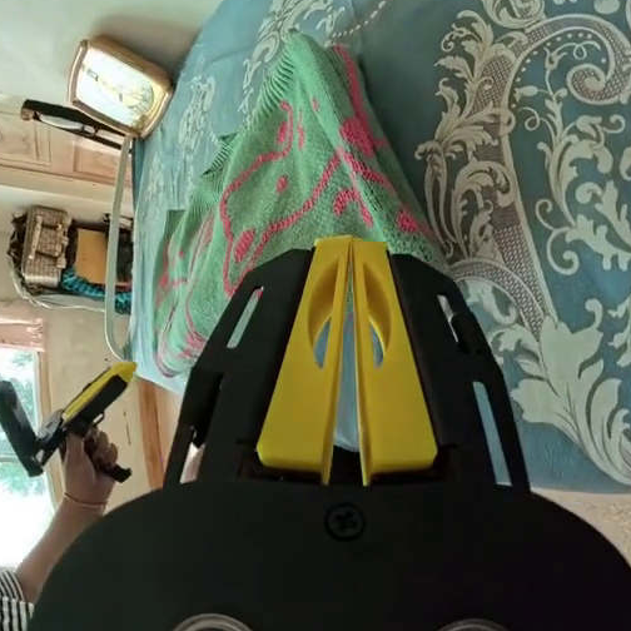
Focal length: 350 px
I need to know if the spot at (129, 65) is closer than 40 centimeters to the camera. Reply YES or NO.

NO

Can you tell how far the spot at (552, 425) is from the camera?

The spot at (552, 425) is at a depth of 20.2 centimeters.

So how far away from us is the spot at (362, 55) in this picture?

The spot at (362, 55) has a depth from the camera of 34.4 centimeters.

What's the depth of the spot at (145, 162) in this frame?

The distance between the lens and the spot at (145, 162) is 132.6 centimeters.

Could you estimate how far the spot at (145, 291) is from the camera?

From the look of it, the spot at (145, 291) is 116.6 centimeters from the camera.

